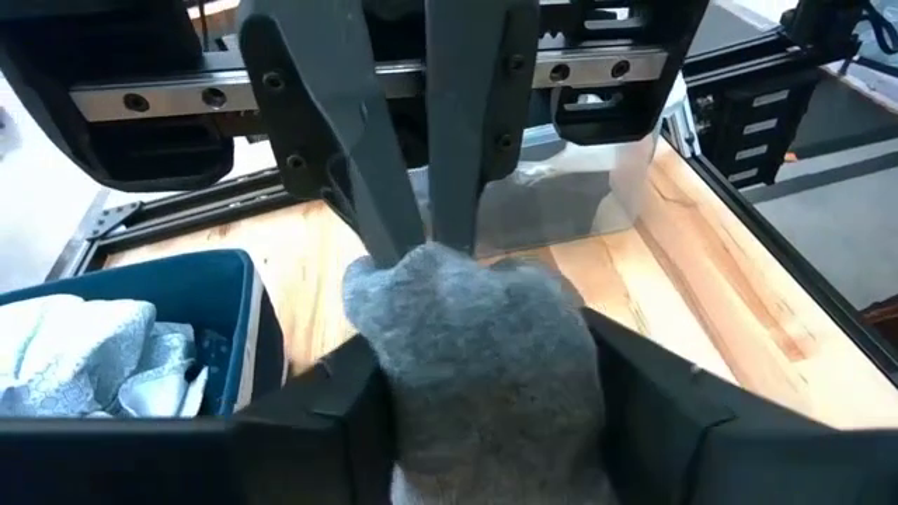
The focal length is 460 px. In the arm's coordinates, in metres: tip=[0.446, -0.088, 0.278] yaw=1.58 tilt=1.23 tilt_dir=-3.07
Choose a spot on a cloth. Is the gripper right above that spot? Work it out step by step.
Cloth: at (474, 331)
Going straight down, the gripper lands at: (494, 336)
Offset right in the image ≈ -0.002 m
Offset up in the image ≈ -0.020 m
Image right, in the arm's axes = (cos(yaw), sin(yaw)) = (cos(1.58), sin(1.58)) = (-0.009, 1.000)
Image up, in the arm's axes = (-sin(yaw), cos(yaw)) = (-1.000, -0.009)
Move = offset right × image right + offset up × image up = -0.002 × (-0.009, 1.000) + (-0.020) × (-1.000, -0.009) = (0.020, -0.002) m
Goal = tip + move = (0.446, -0.088) + (0.020, -0.002) = (0.466, -0.090) m
Distance to move = √(0.020² + (-0.002)²) = 0.02010 m
Lined up (within 0.02 m)? 0.02010 ≥ 0.02, so no
